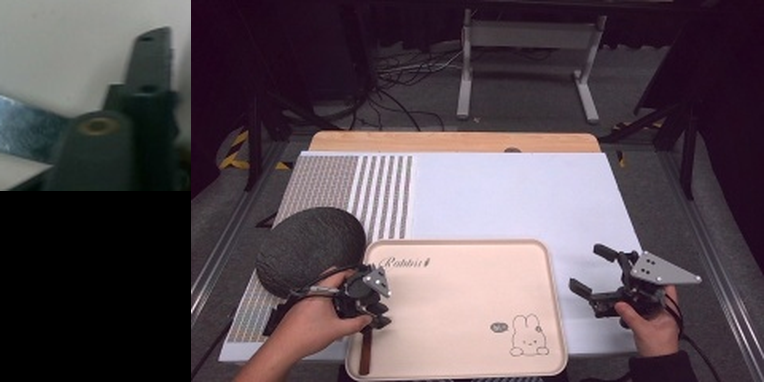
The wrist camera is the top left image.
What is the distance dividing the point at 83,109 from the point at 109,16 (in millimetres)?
28

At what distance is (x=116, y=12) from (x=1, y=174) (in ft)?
0.185

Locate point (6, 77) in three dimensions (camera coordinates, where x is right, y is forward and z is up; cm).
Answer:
(-2.4, 12.2, 0.5)

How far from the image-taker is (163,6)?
0.380 feet

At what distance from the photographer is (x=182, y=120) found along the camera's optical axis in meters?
0.117

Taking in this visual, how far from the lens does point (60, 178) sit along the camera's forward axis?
0.213 ft

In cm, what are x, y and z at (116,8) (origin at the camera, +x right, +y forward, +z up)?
(0.6, 11.7, 2.5)

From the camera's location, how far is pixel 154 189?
80 mm

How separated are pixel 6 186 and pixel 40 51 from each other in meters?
0.039

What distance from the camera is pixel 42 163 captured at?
0.401ft

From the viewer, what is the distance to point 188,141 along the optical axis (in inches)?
4.61

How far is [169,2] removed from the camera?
11.5 cm

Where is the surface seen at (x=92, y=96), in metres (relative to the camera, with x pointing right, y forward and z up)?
(0.000, 0.120, 0.000)

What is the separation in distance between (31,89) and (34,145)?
0.052 feet

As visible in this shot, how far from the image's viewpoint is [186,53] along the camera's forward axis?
116 mm

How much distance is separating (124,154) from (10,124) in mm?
62

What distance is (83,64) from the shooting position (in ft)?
0.391
